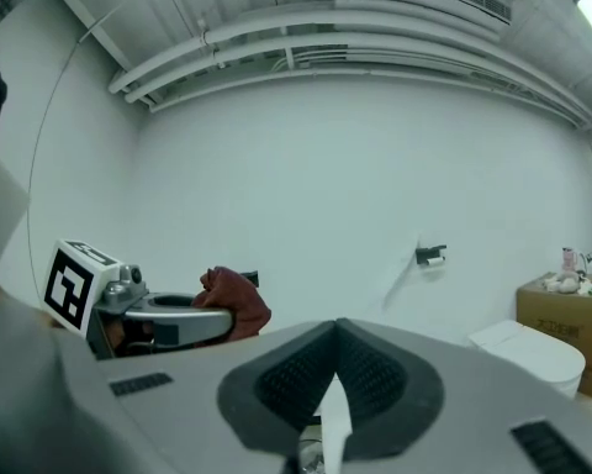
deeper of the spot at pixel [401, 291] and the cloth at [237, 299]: The spot at pixel [401, 291]
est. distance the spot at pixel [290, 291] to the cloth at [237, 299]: 0.927 m
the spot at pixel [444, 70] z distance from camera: 0.953 m
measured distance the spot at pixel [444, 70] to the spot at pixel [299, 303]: 2.256 m
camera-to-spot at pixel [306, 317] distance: 1.056 m
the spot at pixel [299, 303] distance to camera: 1.070 m
